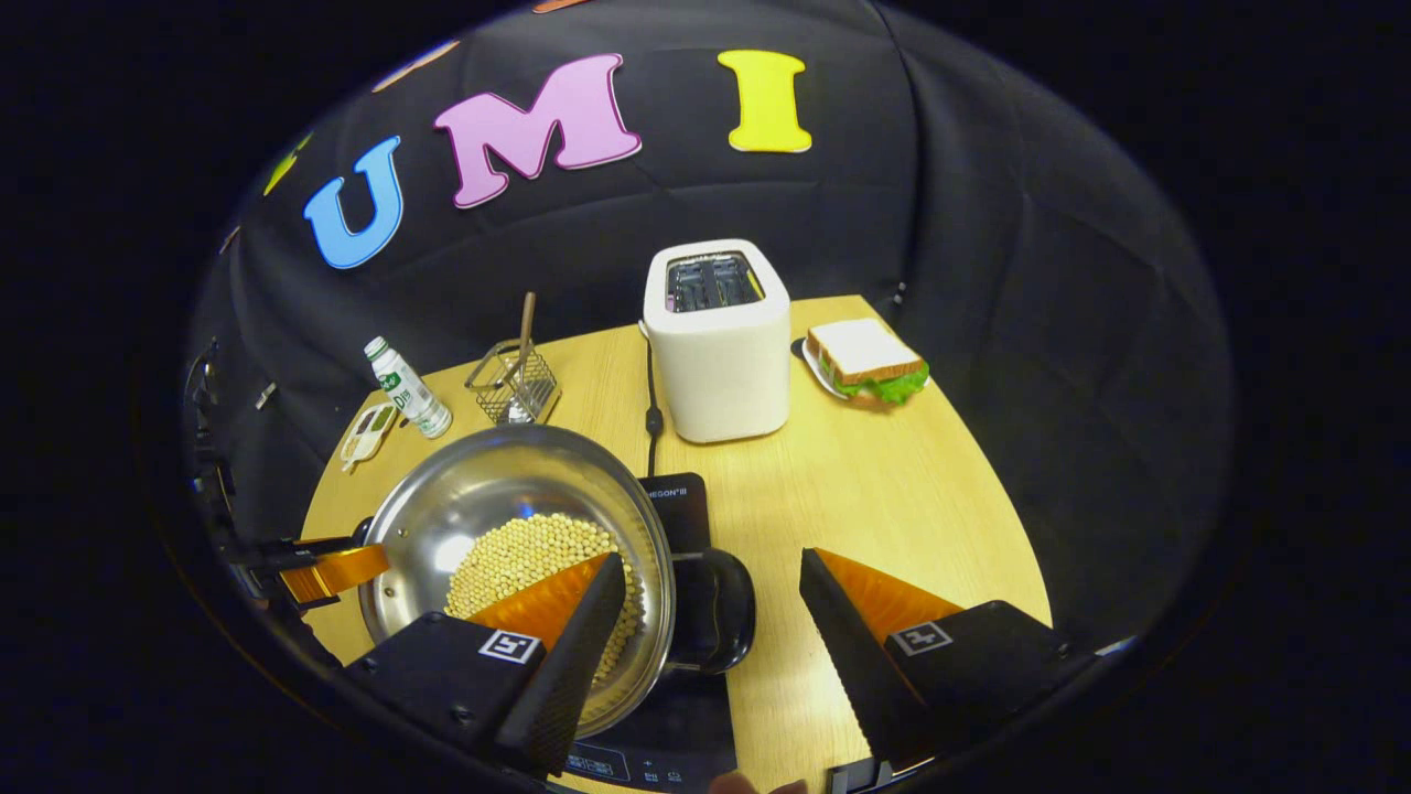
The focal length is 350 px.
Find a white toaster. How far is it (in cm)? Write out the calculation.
Position in the image: (718, 342)
Endpoints: (652, 350), (791, 330)
Size in pixels = sqrt((791 - 652)**2 + (350 - 330)**2) = 140 px
Real size ~ 11.3 cm
Depth = focal length * real size / size in pixels = 350 * 11.3 / 140 = 28.3 cm
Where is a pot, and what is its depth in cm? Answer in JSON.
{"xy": [484, 485], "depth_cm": 24.9}
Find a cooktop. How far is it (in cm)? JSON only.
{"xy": [682, 507], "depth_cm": 26.7}
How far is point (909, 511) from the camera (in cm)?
27.2
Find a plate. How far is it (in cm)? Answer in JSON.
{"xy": [817, 371], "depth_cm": 40.8}
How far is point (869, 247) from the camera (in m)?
0.674
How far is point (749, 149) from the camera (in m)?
0.485
